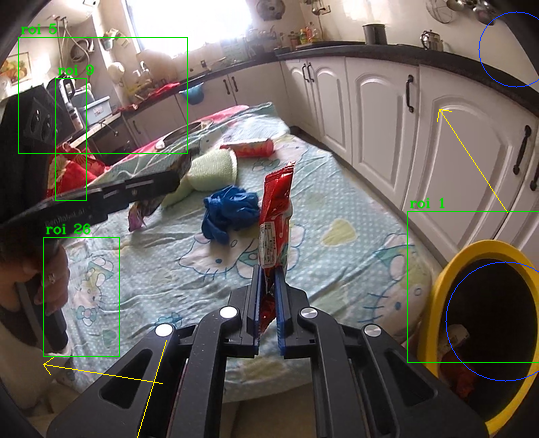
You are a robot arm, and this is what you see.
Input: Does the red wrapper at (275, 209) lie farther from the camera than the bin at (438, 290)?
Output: No
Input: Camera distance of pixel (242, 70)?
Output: Roughly 122.1 centimeters
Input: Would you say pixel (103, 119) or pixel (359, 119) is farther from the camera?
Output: Pixel (103, 119)
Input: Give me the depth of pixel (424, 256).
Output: Roughly 67.0 centimeters
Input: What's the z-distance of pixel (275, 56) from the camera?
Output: Roughly 120.0 centimeters
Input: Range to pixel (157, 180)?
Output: Roughly 13.4 centimeters
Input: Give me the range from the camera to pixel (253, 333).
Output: Roughly 7.0 centimeters
